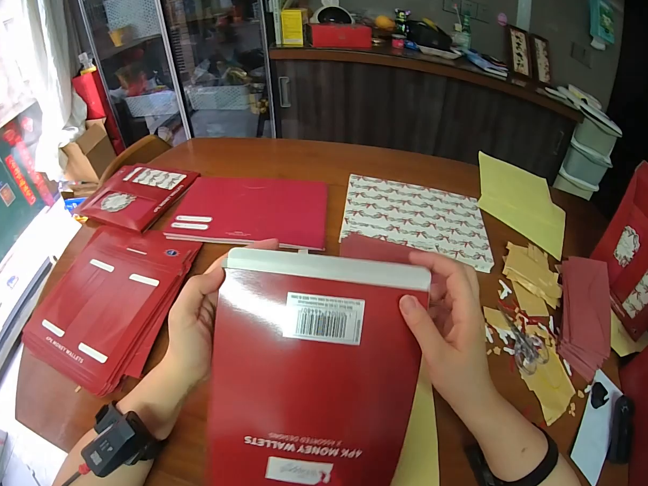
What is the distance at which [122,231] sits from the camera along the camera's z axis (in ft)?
1.628

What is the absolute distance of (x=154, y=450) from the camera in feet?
0.783

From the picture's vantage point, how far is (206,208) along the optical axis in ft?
1.763

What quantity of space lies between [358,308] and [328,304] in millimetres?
27

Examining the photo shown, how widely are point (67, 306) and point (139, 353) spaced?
0.526 ft

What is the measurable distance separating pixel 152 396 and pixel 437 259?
0.286m

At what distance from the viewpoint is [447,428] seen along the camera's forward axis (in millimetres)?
321

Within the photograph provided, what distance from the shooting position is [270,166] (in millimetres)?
665

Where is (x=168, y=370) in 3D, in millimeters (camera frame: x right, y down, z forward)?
(-137, 115, 256)

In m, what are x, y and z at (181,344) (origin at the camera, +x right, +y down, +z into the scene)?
(-0.122, 0.089, 0.257)

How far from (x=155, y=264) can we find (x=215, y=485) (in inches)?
12.83

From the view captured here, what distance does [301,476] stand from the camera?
258 mm

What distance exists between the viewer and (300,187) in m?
0.604

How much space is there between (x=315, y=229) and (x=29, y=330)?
488 mm

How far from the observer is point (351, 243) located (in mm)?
478

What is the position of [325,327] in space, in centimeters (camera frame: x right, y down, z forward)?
(0.3, 7.4, 28.5)

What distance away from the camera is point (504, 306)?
0.447 metres
